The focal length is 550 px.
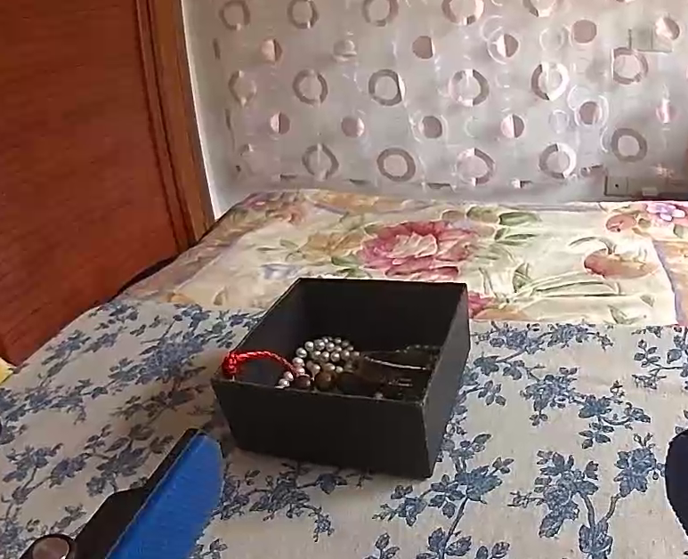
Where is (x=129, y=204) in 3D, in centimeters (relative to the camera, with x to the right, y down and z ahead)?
(-54.8, -18.6, 130.7)

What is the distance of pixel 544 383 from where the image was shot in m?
0.34

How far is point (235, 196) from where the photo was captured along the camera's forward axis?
2.52m

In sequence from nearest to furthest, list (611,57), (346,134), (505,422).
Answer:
(505,422)
(611,57)
(346,134)

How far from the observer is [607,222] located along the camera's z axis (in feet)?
4.03

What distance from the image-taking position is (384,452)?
0.938 ft

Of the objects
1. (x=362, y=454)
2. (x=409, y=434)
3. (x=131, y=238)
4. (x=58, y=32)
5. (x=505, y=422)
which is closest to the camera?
(x=409, y=434)

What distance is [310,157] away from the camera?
233.2 centimetres

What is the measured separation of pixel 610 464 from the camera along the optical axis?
26.6 centimetres

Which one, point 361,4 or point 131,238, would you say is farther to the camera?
point 361,4

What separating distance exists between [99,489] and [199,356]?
0.15 meters

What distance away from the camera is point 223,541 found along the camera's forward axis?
270 millimetres

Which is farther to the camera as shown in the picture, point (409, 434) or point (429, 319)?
point (429, 319)

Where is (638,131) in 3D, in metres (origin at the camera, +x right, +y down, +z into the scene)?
(1.108, -0.581, 1.829)

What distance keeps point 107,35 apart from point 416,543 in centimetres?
131.7

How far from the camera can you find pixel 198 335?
47.7 cm

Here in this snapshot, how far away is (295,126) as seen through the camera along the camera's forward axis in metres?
2.29

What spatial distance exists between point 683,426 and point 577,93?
1907 mm

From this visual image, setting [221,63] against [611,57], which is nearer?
[611,57]

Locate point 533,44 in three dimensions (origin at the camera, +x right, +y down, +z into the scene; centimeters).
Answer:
(68.3, -89.5, 184.1)

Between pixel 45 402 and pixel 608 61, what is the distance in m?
2.05

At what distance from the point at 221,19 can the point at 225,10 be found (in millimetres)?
44

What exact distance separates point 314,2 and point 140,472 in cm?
209.9
